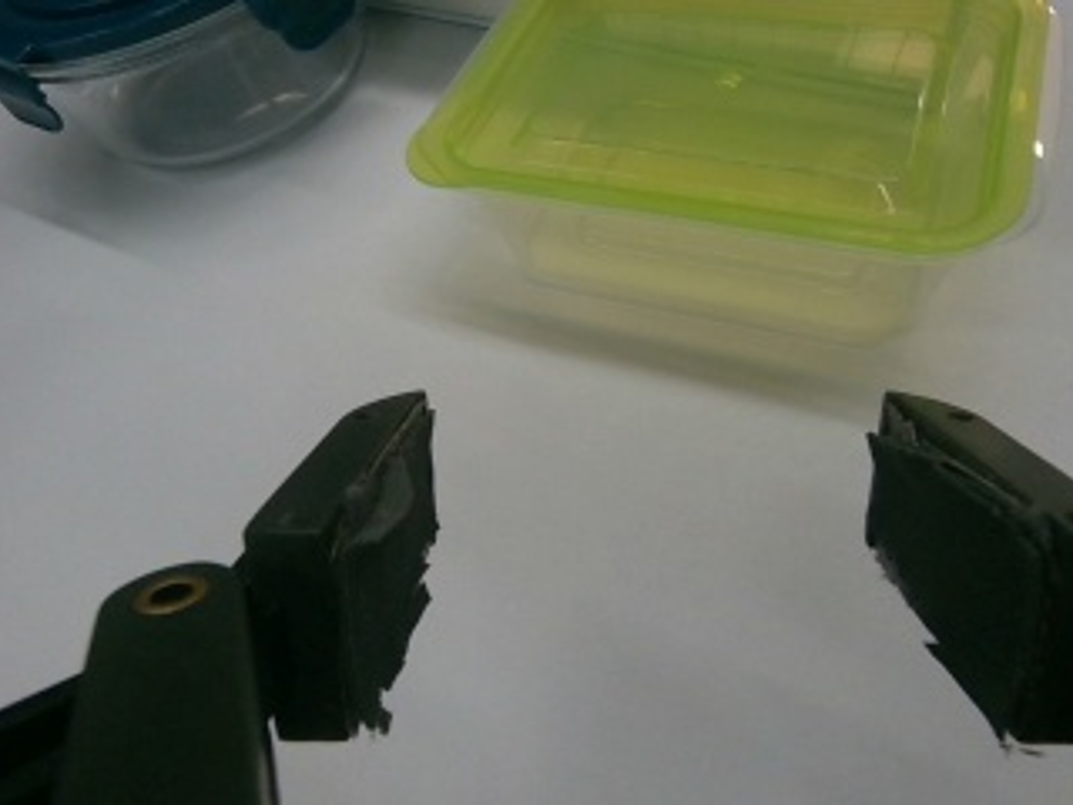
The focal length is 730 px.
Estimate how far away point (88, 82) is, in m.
0.241
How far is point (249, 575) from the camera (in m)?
0.068
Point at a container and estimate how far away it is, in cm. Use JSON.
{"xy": [742, 159], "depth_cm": 24.7}
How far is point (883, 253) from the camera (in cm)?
15.8
